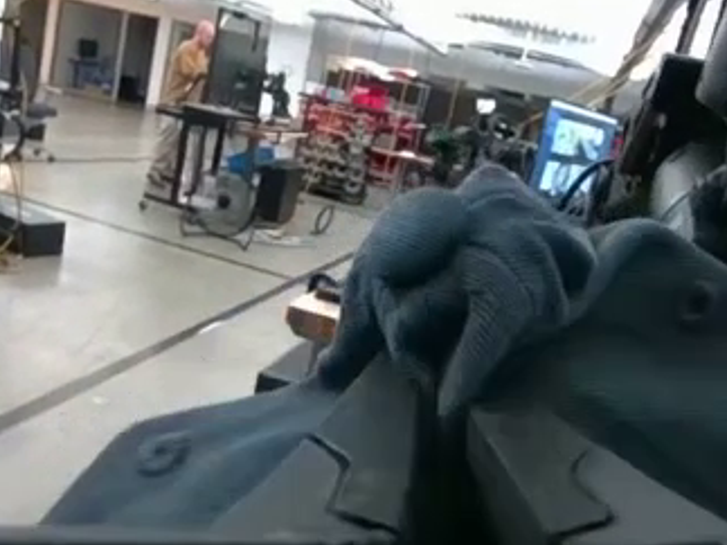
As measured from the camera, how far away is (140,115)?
6.30m

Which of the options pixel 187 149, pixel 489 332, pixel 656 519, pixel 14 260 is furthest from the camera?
pixel 187 149

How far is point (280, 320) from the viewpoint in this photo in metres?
4.38

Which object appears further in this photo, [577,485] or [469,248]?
[469,248]

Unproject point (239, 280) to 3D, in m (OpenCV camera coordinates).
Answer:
(-0.842, 0.052, 4.952)

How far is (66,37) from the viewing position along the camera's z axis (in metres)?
6.01

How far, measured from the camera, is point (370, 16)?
564.6 cm

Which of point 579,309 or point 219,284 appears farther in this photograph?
point 219,284

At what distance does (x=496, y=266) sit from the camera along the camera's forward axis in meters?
0.10

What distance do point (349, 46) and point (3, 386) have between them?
3950 mm

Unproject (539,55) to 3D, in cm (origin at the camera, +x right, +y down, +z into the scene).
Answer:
(131.4, -163.0, 545.0)

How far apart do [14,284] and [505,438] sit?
438.3 cm

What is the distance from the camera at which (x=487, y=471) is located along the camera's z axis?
0.08m

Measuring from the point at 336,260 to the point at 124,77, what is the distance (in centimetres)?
238.4

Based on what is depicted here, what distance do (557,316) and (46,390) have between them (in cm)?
311.4

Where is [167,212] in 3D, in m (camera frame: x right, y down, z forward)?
(-1.652, -0.504, 6.127)

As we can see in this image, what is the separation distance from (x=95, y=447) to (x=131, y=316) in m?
1.42

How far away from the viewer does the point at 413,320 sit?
0.10 metres

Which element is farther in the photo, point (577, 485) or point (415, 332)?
point (415, 332)

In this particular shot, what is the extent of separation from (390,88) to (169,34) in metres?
1.88

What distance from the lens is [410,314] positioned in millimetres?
100

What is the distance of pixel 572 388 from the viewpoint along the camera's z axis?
0.349 feet

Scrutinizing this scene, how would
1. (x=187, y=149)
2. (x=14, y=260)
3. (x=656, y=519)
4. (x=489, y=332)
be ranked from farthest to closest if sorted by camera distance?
(x=187, y=149) → (x=14, y=260) → (x=489, y=332) → (x=656, y=519)
